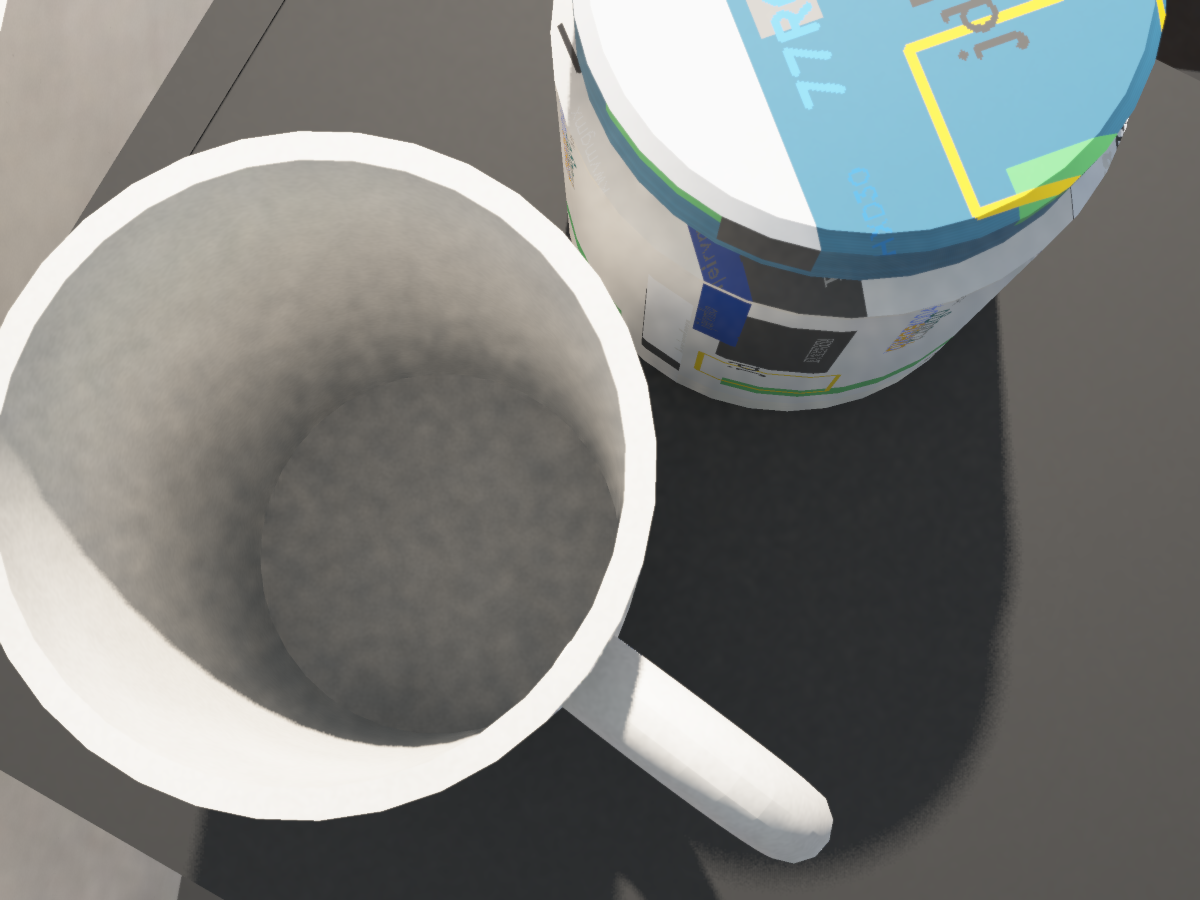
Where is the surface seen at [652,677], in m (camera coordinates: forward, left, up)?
(0.156, -0.006, -0.025)

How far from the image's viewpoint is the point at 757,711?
0.252 m

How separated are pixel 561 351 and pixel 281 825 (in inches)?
4.35

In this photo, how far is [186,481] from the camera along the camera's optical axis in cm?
20.6

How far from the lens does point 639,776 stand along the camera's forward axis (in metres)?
0.250

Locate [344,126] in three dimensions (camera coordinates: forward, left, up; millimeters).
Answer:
(268, 48, 60)

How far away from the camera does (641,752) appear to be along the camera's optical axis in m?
0.154

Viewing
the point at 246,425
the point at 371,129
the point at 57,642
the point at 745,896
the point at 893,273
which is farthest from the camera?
the point at 371,129

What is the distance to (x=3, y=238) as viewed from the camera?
548mm

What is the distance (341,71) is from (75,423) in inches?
4.99

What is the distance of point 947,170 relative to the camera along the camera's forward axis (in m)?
0.167

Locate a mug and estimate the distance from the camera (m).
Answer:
(341, 493), 0.254 m

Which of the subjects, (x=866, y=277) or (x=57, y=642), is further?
(x=866, y=277)

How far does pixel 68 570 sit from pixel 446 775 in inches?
2.04

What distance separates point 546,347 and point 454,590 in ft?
0.225

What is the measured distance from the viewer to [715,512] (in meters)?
0.257

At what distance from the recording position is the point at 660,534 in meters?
0.256
